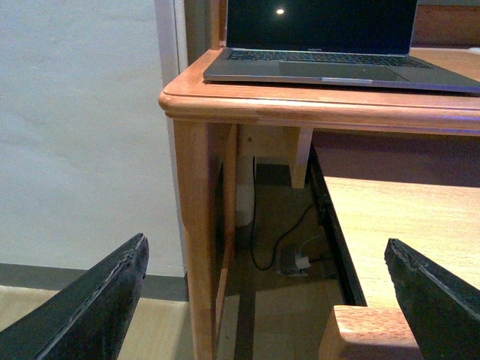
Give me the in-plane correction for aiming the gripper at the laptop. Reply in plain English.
Adjust 0.058 m right and 0.013 m up.

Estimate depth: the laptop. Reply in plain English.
I'd estimate 0.477 m.

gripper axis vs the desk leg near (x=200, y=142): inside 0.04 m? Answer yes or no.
no

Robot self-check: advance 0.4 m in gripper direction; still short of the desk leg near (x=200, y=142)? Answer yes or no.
no

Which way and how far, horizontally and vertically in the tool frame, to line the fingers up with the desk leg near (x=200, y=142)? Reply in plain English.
You'd move 0.050 m left and 0.052 m down.

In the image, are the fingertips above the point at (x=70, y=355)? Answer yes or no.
Yes.

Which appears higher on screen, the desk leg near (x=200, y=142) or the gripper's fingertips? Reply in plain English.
The desk leg near (x=200, y=142) is higher in the photo.

